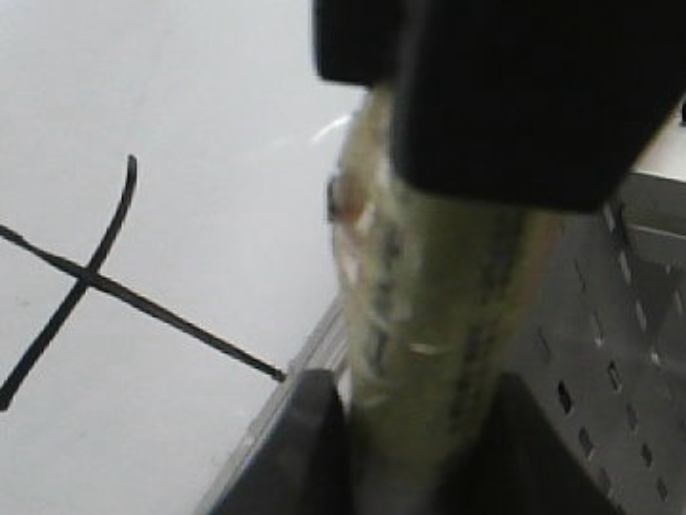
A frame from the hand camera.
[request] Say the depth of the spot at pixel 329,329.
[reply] About 0.227m
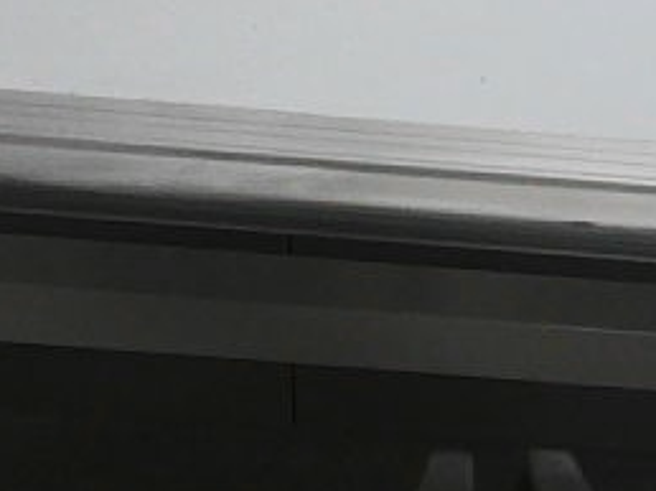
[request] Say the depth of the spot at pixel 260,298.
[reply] About 0.260m
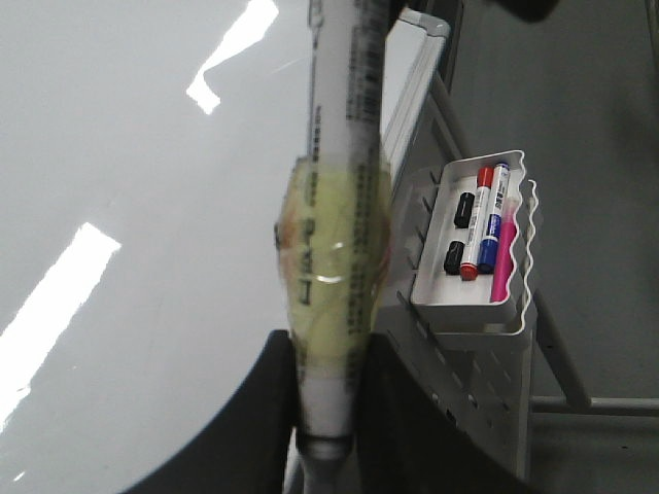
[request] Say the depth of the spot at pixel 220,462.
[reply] About 0.066m
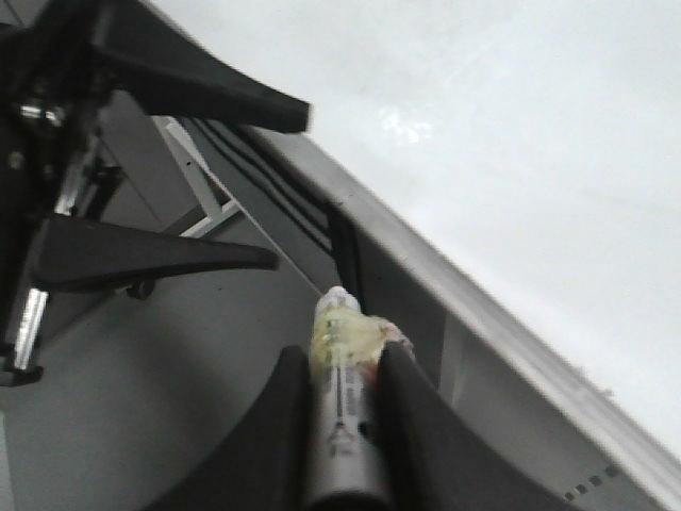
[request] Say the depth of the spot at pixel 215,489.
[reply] About 0.064m
